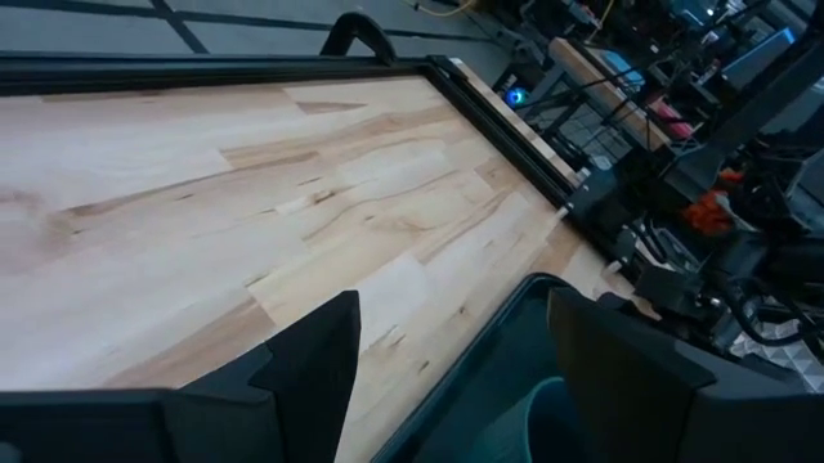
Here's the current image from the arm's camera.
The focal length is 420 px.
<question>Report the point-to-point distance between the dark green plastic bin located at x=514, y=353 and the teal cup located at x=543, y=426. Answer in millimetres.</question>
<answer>Estimated: 140 mm.</answer>
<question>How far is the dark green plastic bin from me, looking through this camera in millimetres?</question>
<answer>About 371 mm from the camera.</answer>
